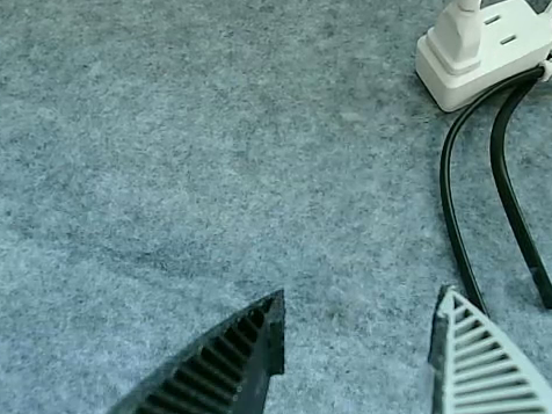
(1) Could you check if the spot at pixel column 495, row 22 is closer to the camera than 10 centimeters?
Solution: No
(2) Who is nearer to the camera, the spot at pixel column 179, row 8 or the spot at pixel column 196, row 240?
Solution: spot at pixel column 196, row 240
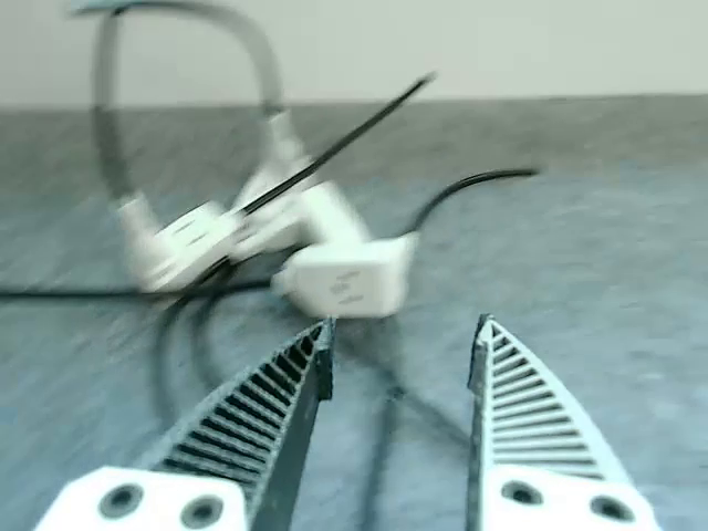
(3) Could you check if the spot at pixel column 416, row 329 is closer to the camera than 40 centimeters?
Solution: Yes
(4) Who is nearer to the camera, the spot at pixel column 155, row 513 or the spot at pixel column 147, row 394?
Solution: spot at pixel column 155, row 513
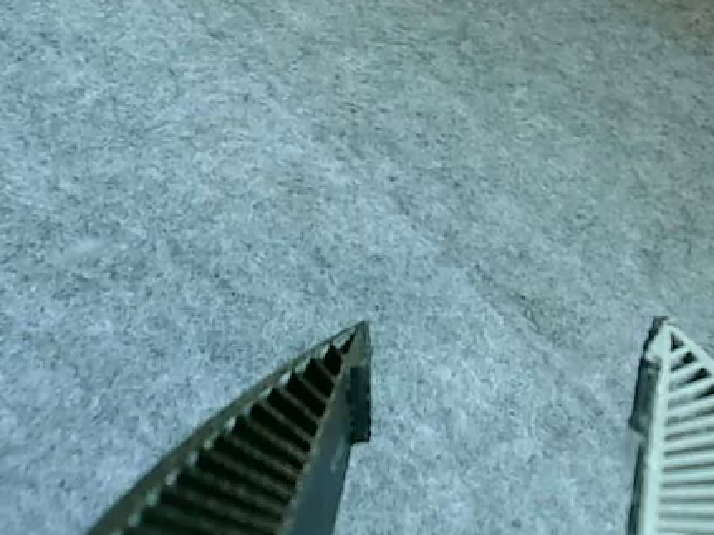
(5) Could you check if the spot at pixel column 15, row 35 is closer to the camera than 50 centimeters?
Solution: Yes
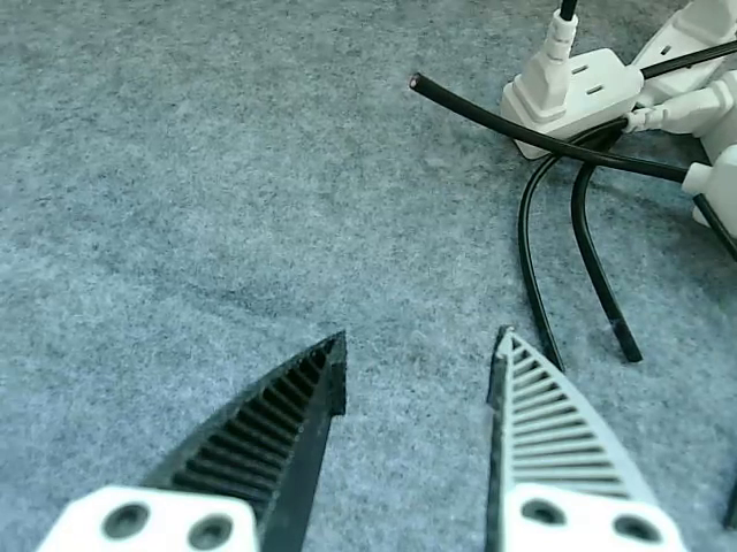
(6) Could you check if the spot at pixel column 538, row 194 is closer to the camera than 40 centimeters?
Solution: Yes
